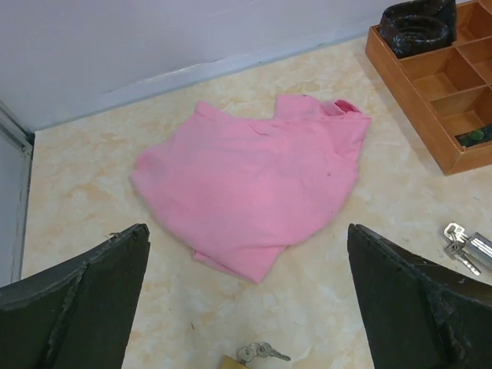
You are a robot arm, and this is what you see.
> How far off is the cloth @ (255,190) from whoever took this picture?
I'd say 416 mm.
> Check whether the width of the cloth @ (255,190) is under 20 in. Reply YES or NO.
YES
